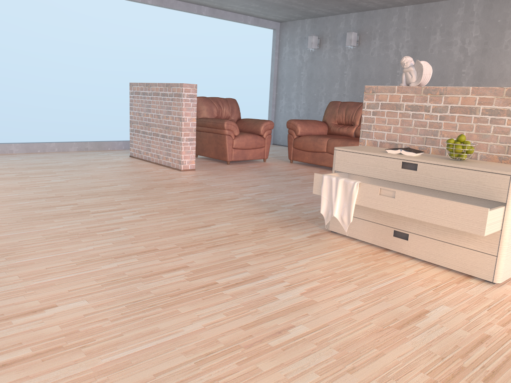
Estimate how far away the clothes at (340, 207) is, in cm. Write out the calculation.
Endpoints: (357, 180), (346, 234)
Real size: about 35.0 cm
Size in the image = sqrt((357 - 346)^2 + (234 - 180)^2) = 55 px
Focal length: about 440 px
Depth = focal length * real size / size in the image = 440 * 35.0 / 55 = 280.0 cm
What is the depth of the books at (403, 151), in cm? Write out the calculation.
Endpoints: (386, 149), (423, 153)
Real size: about 24.3 cm
Size in the image = sqrt((423 - 386)^2 + (153 - 149)^2) = 37 px
Depth = focal length * real size / size in the image = 440 * 24.3 / 37 = 289.0 cm
